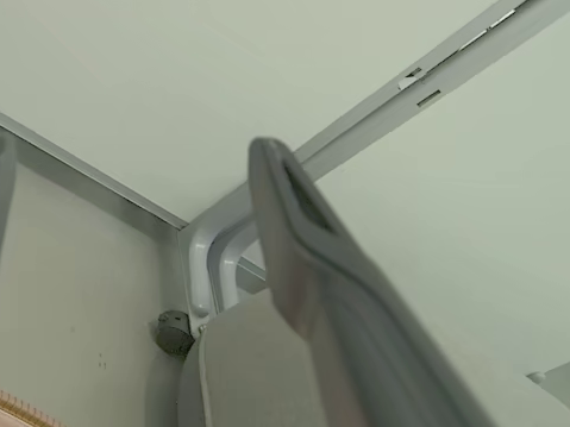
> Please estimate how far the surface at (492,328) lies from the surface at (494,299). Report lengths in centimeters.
Approximately 10.4 cm.
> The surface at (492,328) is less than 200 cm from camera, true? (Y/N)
Y.
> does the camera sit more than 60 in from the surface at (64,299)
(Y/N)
N.
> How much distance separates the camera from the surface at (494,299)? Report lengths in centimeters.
About 130.2 cm.
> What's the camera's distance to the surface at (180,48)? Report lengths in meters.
0.718 m from the camera.
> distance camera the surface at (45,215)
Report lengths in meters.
Estimated at 0.809 m.
